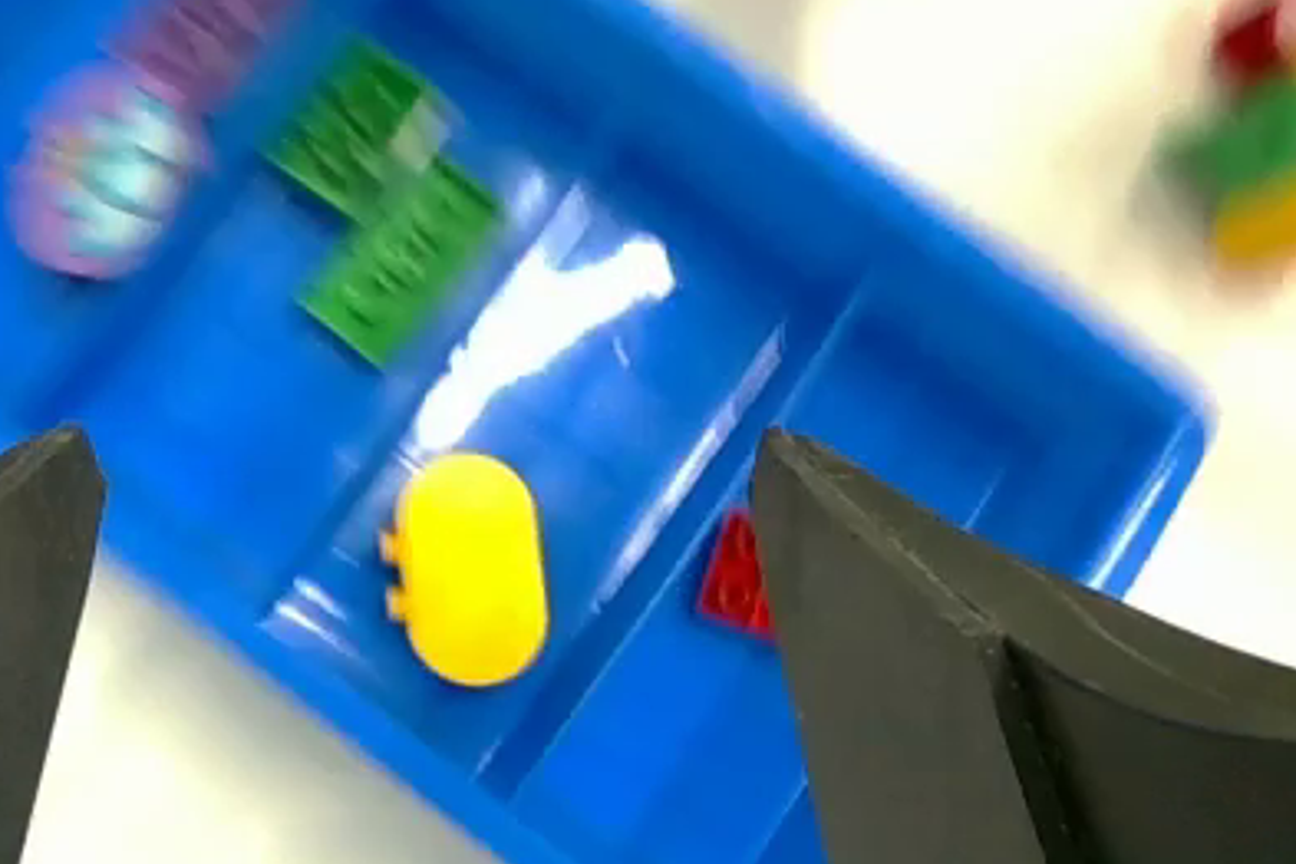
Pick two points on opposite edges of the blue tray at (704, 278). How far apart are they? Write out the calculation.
Physical span ≈ 19.6 cm
Edges: (249, 655), (699, 45)
Apparent span = √((699 − 249)² + (655 − 45)²) = 758 px
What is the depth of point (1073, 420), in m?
0.37
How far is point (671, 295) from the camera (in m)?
0.42
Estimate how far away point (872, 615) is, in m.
0.11
